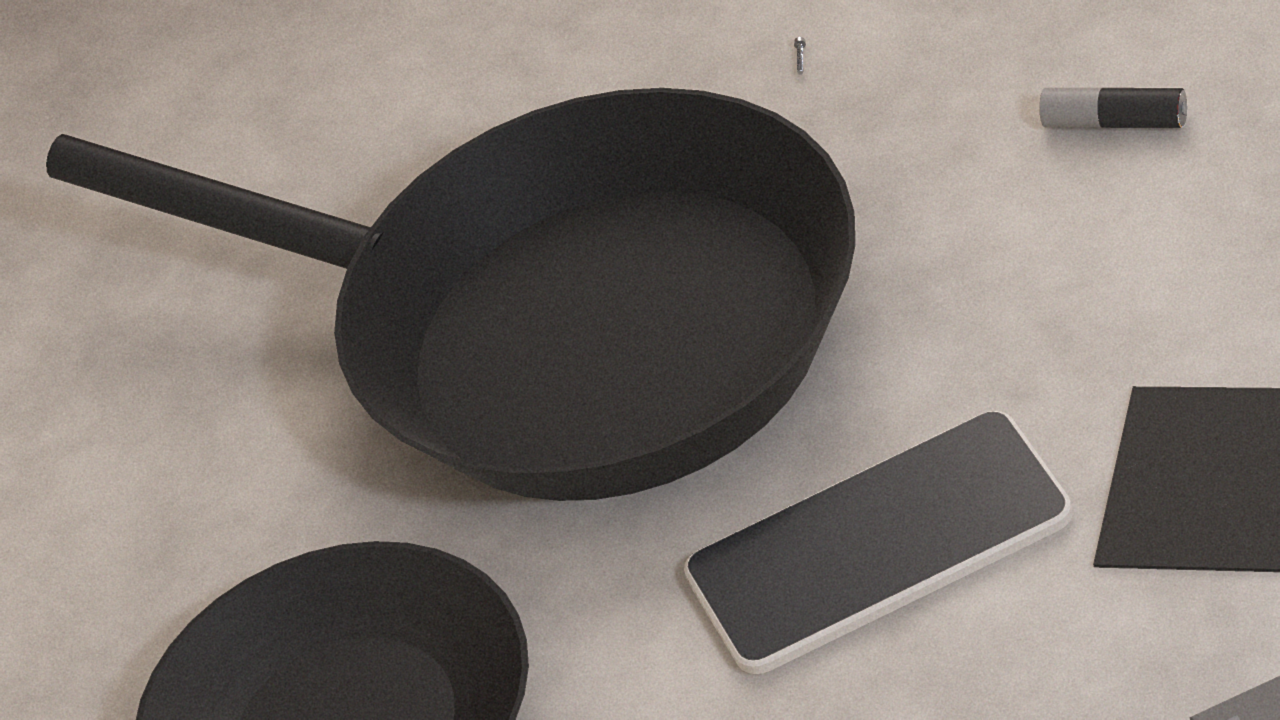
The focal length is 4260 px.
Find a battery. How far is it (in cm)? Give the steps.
Pixel: (1113, 107)
Endpoints: (1039, 107), (1186, 108)
Apparent span = √((1186 − 1039)² + (108 − 107)²) = 147 px
Actual span ≈ 6.8 cm
Distance = focal length × actual span ÷ apparent span = 4260 × 6.8 ÷ 147 = 197.1 cm
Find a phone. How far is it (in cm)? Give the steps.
Pixel: (877, 541)
Endpoints: (711, 621), (1042, 460)
Apparent span = √((1042 − 711)² + (621 − 460)²) = 368 px
Actual span ≈ 15.7 cm
Distance = focal length × actual span ÷ apparent span = 4260 × 15.7 ÷ 368 = 181.7 cm
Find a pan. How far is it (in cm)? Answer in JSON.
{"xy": [566, 284], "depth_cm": 196.0}
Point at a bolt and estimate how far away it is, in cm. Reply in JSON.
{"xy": [799, 46], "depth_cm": 203.6}
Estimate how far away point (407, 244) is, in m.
1.97
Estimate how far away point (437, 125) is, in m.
2.07
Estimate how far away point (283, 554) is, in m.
1.89
